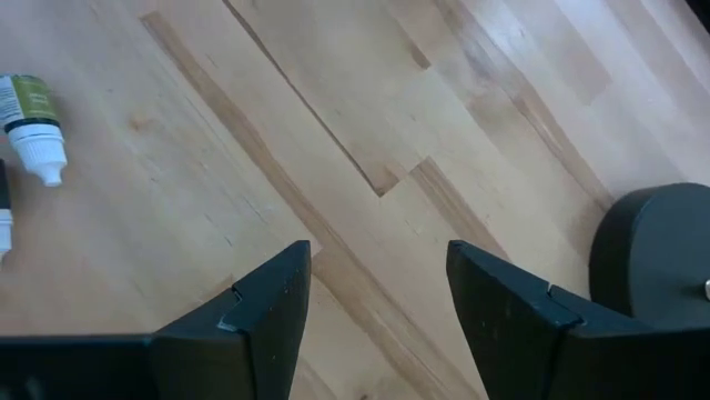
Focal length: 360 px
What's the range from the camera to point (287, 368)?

8.2 centimetres

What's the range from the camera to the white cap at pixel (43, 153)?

15.2 centimetres

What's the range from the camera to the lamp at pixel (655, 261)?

23.0 centimetres

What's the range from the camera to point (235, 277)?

18.0 centimetres

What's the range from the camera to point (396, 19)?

23.4 centimetres

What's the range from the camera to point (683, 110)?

30.4 centimetres

